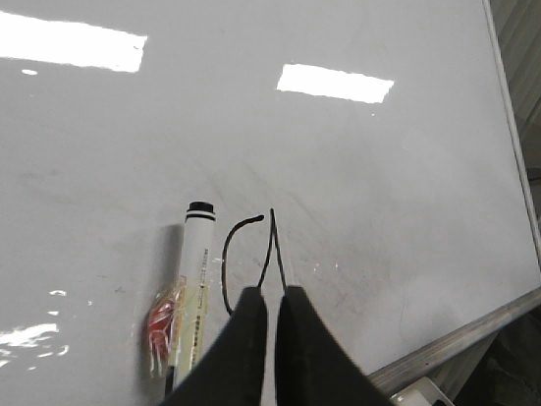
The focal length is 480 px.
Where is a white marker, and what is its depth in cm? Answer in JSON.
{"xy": [189, 321], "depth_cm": 23.4}
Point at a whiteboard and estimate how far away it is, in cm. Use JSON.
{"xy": [96, 132], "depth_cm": 24.5}
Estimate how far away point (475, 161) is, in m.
0.557
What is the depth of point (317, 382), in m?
0.075
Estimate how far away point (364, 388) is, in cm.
7.4
